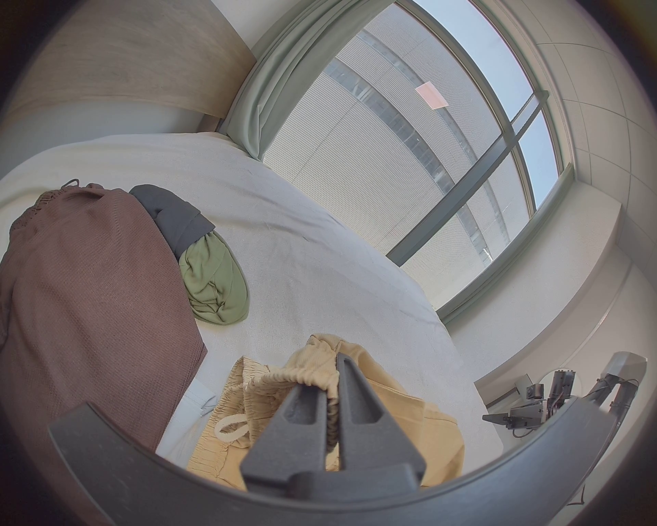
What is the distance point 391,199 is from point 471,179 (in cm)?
71.9

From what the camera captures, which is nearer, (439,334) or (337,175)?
(439,334)

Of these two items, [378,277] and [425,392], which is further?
[378,277]

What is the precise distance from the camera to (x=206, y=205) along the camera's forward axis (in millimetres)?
325

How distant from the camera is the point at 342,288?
1.621 ft

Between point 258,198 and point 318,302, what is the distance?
1.290 ft

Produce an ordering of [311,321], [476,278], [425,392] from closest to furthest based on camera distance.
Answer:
[311,321] < [425,392] < [476,278]

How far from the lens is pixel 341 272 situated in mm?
569

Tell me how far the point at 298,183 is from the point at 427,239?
3.535ft

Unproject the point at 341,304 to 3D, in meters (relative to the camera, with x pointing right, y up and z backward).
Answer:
(0.032, -0.103, -0.432)

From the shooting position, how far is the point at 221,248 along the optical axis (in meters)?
0.254

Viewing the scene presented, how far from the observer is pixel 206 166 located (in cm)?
43.8

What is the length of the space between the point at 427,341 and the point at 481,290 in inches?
57.18

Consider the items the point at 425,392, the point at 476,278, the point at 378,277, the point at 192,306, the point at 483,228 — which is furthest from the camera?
the point at 476,278

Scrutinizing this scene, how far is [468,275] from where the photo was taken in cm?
164.1

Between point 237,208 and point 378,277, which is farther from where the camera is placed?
point 378,277

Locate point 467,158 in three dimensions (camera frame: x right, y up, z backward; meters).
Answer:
(1.159, 0.867, -1.092)

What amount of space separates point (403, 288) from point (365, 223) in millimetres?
616

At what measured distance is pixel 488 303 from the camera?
4.718 ft

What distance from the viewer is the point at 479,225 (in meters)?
1.329

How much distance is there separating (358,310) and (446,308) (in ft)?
5.633

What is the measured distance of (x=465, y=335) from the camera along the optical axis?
4.909 ft

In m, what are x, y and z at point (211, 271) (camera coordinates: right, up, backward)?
(-0.157, -0.011, -0.213)
